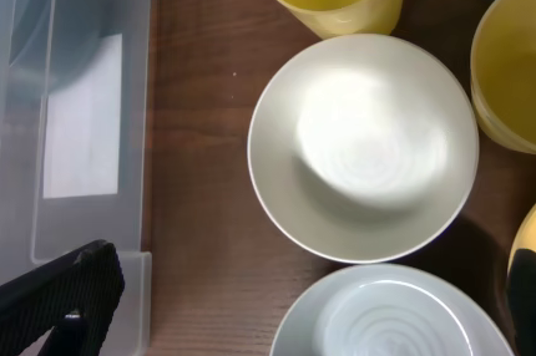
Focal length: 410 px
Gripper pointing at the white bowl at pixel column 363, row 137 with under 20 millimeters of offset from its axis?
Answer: No
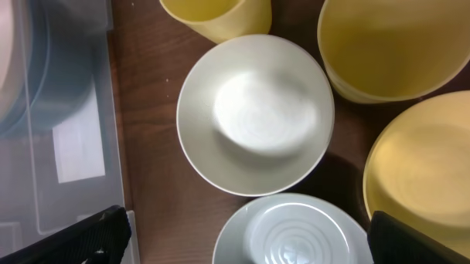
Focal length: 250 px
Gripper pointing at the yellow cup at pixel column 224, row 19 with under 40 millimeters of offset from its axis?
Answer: No
